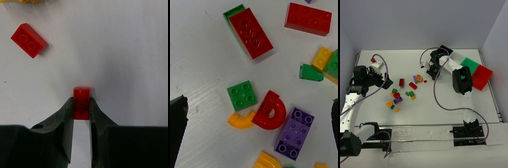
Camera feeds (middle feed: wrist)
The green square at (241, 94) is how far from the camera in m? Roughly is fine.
0.33 m
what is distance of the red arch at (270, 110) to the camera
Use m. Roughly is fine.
0.33 m
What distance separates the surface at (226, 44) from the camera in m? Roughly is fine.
0.35 m
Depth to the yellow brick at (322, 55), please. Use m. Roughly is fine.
0.35 m
